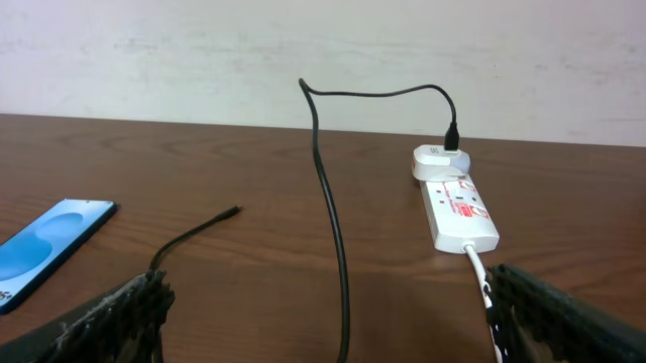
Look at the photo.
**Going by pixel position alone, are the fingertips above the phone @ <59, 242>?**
No.

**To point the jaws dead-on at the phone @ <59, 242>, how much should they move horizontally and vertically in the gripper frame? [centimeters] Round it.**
It's 27 centimeters left and 13 centimeters down.

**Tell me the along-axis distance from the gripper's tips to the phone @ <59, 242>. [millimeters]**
The phone @ <59, 242>: 207 millimeters.

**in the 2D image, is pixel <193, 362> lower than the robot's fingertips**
Yes.

